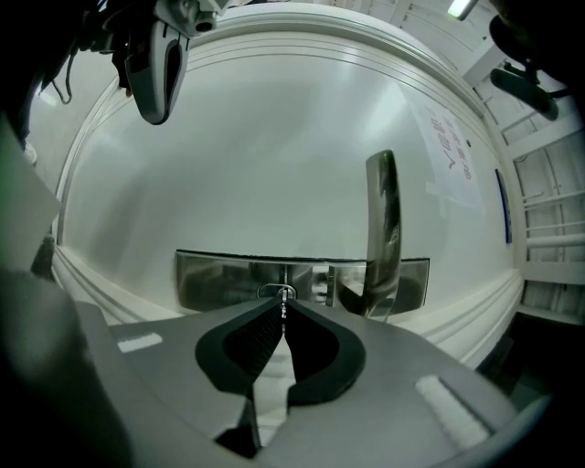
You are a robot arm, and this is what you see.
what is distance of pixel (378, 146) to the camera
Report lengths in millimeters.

162 millimeters

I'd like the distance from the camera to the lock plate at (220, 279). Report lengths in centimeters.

13.6 centimeters

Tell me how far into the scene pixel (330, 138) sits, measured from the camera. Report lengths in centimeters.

16.1 centimeters

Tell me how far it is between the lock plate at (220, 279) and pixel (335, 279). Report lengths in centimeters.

12.2 centimeters

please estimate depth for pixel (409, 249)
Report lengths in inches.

6.0 inches

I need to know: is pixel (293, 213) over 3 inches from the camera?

yes

